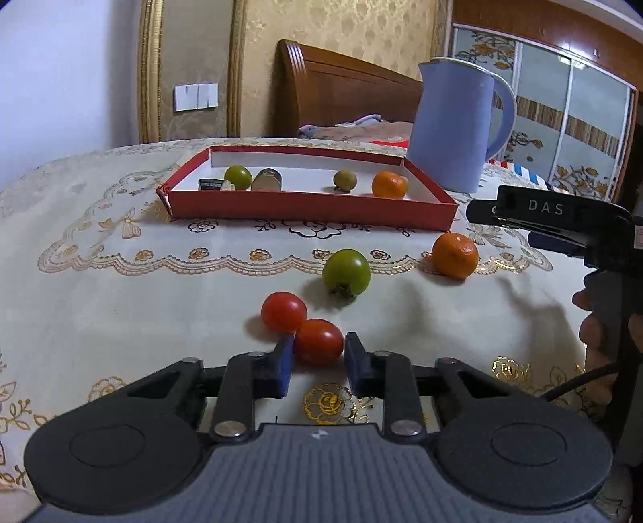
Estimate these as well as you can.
Estimate how far from the lens the point at <505, 283> is.
Depth: 25.6cm.
From where this photo was taken, how far away is the point at <340, 85>?
137.8cm from the camera.
Can you tell how far the point at <271, 57> is from the camera?
Around 107.8cm.
Where along the depth axis is the point at <265, 141>, counting from the camera?
Roughly 63.3cm from the viewpoint.
Which sits further from the lens, the point at <240, 57> or the point at <125, 196>?
the point at <240, 57>
What's the distance to the point at <264, 36> from the camera position?
Estimated at 98.7cm.
Find the real distance, not the image one, between the point at <264, 36> and the point at <125, 196>.
Around 109.1cm.
